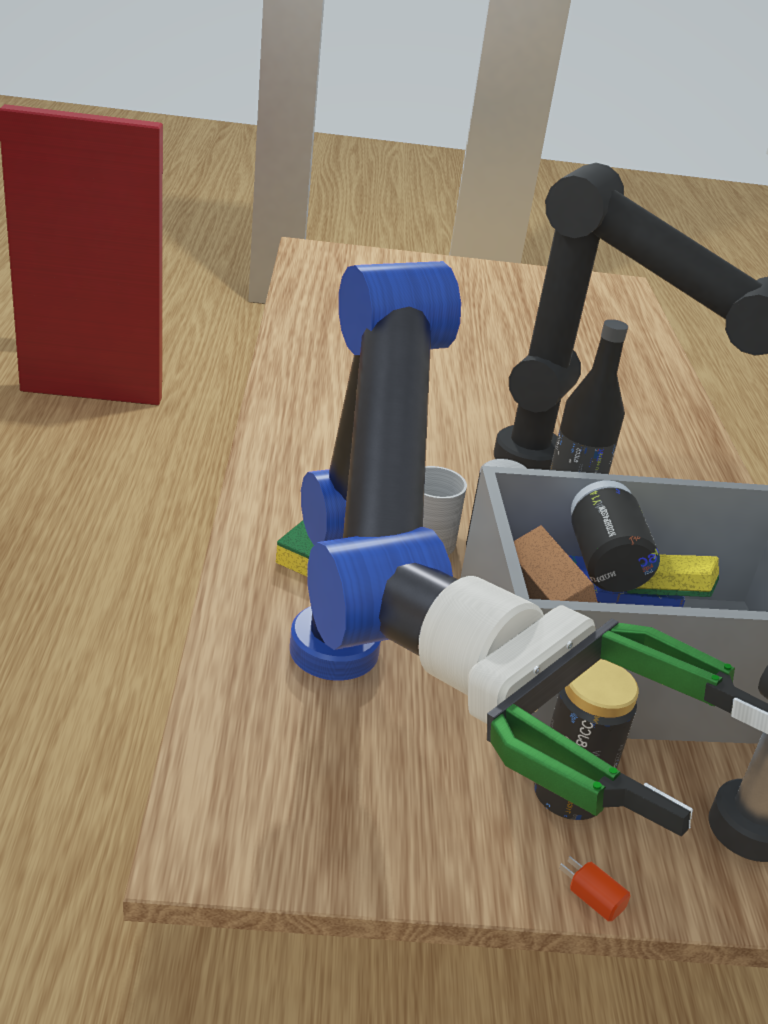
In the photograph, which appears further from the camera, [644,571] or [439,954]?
[439,954]

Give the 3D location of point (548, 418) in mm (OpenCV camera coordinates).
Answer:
(236, -134, 1560)

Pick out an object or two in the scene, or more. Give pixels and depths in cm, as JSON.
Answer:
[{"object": "charger", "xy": [597, 889], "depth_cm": 96.2}, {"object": "sponge", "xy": [683, 576], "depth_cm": 118.7}]

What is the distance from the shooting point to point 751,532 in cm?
132.6

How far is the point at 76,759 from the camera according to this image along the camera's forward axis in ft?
6.085

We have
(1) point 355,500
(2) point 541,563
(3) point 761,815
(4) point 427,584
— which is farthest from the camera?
(2) point 541,563

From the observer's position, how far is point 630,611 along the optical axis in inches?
41.87

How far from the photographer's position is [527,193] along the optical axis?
352.2cm

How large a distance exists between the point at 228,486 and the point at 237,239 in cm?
270.9

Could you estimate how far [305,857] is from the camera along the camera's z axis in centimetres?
98.4

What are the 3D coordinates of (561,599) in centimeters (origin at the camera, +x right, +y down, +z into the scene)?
(18.1, 8.9, 111.3)

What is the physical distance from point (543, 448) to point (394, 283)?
28.59 inches

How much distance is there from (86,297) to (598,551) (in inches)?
76.40

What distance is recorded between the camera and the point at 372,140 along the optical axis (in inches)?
209.25

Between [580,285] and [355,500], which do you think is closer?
[355,500]

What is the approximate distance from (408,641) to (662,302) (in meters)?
3.471

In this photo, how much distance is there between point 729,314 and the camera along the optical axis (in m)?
1.357

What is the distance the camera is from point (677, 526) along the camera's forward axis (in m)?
1.314
